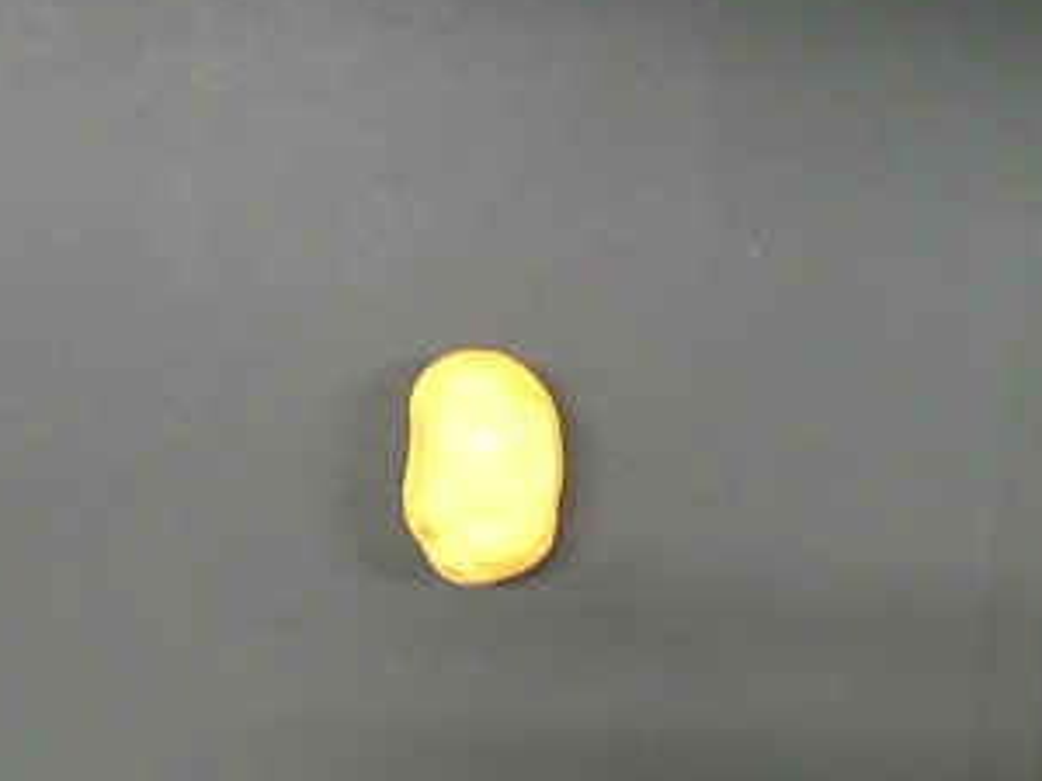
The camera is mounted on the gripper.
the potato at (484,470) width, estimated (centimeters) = 6.5
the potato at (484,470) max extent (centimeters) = 9.5
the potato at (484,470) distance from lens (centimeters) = 52.4
